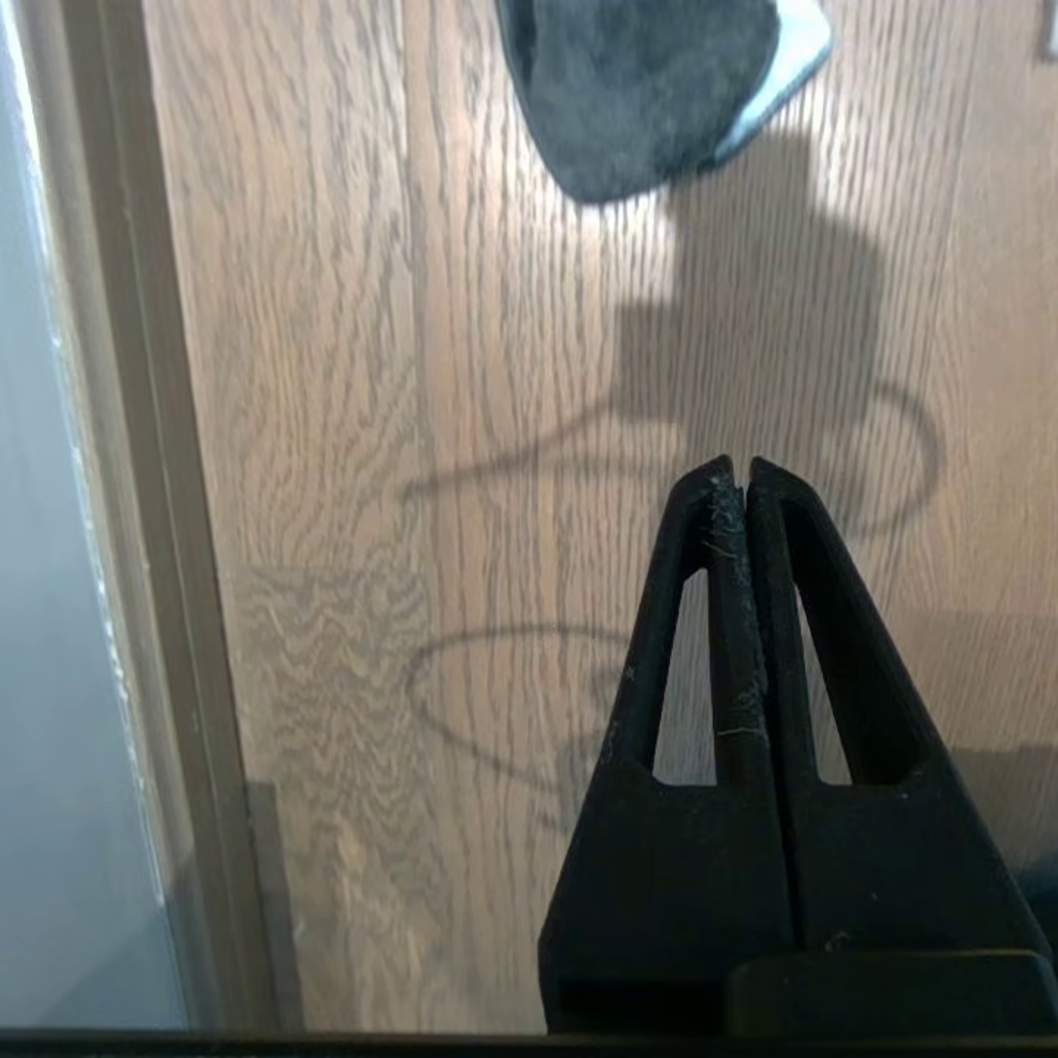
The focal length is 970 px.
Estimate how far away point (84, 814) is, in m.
0.454
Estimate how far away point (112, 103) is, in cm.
40.8
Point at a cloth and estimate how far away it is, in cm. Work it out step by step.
Position in the image: (638, 87)
Edge pixels: (517, 102), (786, 102)
Span in the image = 786 - 517 = 269 px
Actual span ~ 11.8 cm
Distance from the camera = focal length * actual span / span in the image = 970 * 11.8 / 269 = 42.6 cm
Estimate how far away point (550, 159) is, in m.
0.434
